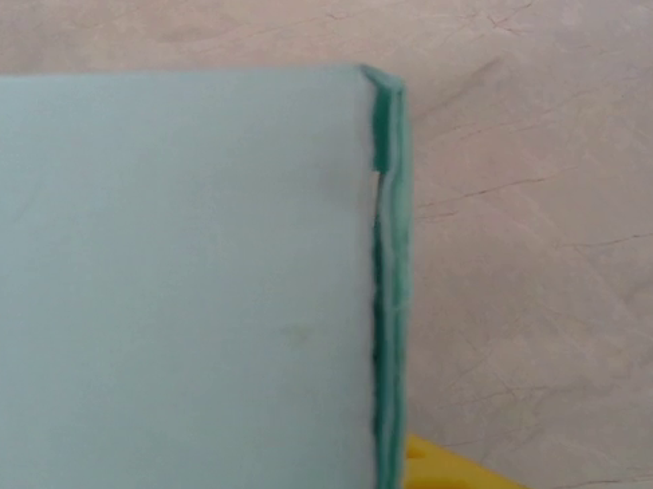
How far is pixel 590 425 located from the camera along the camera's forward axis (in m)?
0.175

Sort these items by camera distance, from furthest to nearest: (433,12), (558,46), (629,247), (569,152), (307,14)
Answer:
(307,14), (433,12), (558,46), (569,152), (629,247)

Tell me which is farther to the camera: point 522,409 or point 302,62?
point 302,62

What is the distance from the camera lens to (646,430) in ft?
0.558

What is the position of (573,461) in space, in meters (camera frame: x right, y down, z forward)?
(0.083, 0.073, 0.172)

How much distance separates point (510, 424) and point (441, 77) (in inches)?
6.41

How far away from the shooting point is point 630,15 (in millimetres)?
246

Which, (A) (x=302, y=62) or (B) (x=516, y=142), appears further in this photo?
(A) (x=302, y=62)

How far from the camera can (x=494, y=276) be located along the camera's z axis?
206mm

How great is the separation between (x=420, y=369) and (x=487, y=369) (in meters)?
0.025

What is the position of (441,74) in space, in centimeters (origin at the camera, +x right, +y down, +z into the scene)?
(5.6, -8.3, 25.6)

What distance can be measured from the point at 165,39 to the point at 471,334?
247 mm

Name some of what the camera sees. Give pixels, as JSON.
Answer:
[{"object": "box panel", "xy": [148, 322]}]

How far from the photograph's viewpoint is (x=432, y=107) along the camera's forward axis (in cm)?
24.9

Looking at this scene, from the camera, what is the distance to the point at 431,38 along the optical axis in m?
0.268

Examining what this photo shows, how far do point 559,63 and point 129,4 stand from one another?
0.263 meters

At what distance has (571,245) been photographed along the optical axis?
204 mm

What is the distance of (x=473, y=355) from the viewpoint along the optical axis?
0.195 meters
